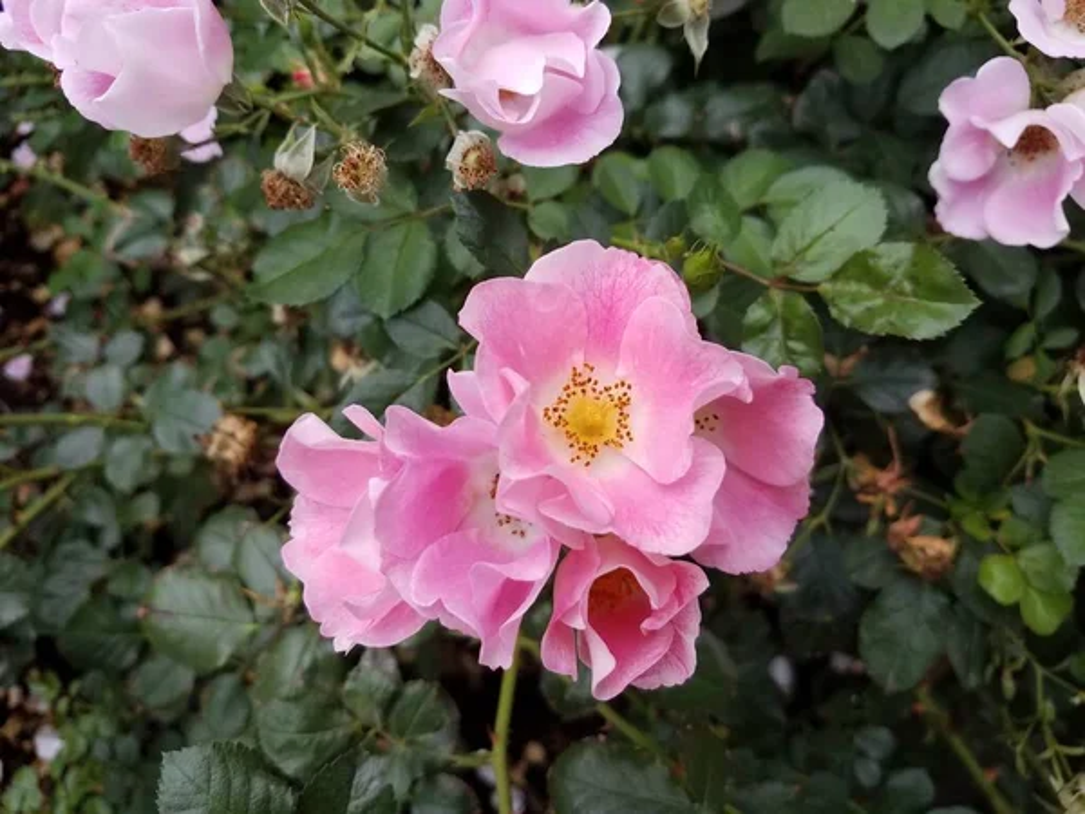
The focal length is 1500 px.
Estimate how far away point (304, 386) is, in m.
0.58
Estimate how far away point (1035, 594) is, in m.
0.44
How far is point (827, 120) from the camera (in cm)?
50.4
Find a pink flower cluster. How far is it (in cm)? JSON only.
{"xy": [561, 480], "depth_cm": 31.6}
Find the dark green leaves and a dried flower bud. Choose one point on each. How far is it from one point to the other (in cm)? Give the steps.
Dark green leaves: at (899, 292), depth: about 39.3 cm
Dried flower bud: at (427, 60), depth: about 37.5 cm
Offset across the image: about 13.5 cm
Depth offset = 39.3 - 37.5 = 1.8 cm
Total distance = sqrt(offset across the image^2 + depth offset^2) = sqrt(13.5^2 + 1.8^2) = 13.6 cm
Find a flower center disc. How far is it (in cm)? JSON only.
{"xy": [590, 415], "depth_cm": 34.6}
